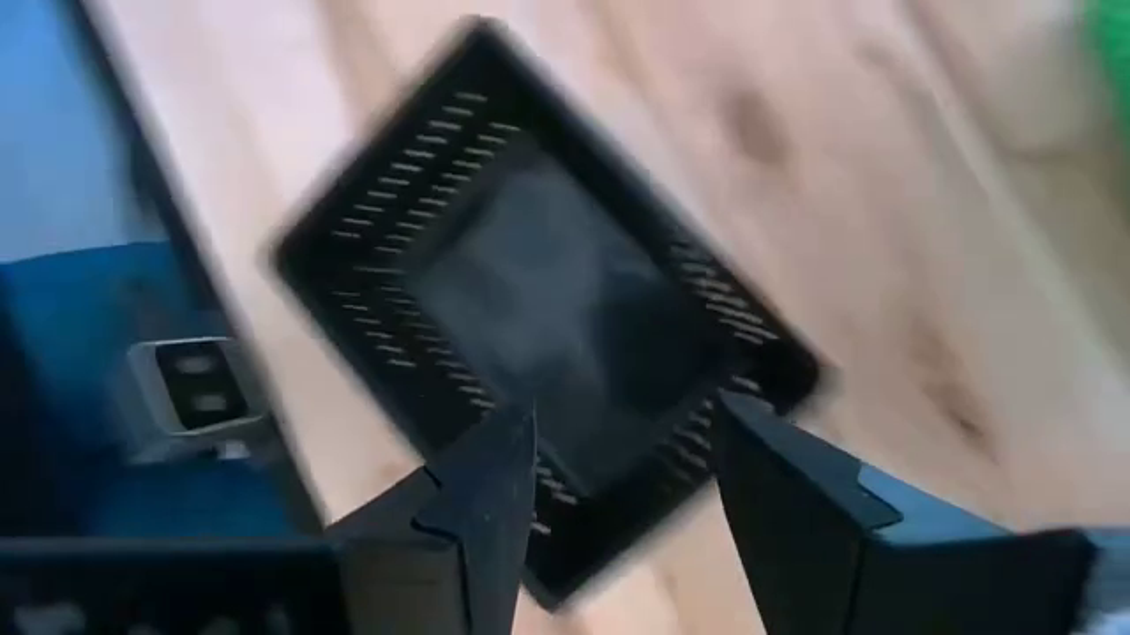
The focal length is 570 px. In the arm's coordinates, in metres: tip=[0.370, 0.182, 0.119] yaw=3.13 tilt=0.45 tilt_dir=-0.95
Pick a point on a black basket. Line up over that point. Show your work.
Black basket: pixel (410, 226)
Spot straight below the gripper: (687, 366)
Offset right in the image ~ -0.120 m
Offset up in the image ~ 0.060 m
Image right, in the arm's axes = (cos(yaw), sin(yaw)) = (cos(3.13), sin(3.13)) = (-1.000, 0.012)
Image up, in the arm's axes = (-sin(yaw), cos(yaw)) = (-0.012, -1.000)
Move = offset right * image right + offset up * image up = -0.120 * (-1.000, 0.012) + 0.060 * (-0.012, -1.000) = (0.119, -0.061) m
New position = tip + move = (0.370, 0.182) + (0.119, -0.061) = (0.489, 0.121) m
Distance to move = sqrt(0.119**2 + (-0.061)**2) = 0.134 m
Lined up already (within 0.02 m)? 0.134 >= 0.02, so no
